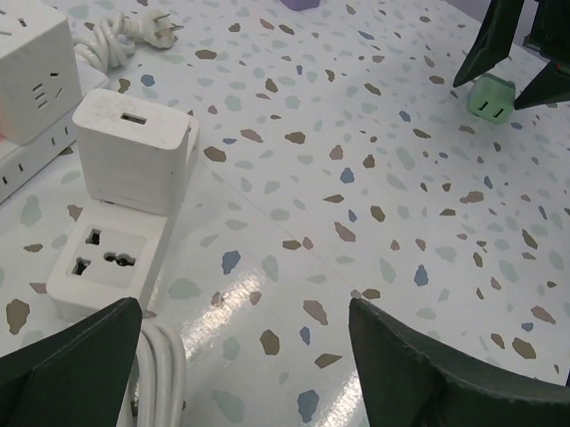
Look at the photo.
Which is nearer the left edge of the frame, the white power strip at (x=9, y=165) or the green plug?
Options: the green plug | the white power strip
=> the white power strip
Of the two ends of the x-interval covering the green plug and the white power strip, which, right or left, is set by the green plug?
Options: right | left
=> right
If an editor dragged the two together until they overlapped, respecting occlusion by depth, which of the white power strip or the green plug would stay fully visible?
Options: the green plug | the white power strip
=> the white power strip
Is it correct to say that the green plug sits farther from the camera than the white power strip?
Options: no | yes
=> yes
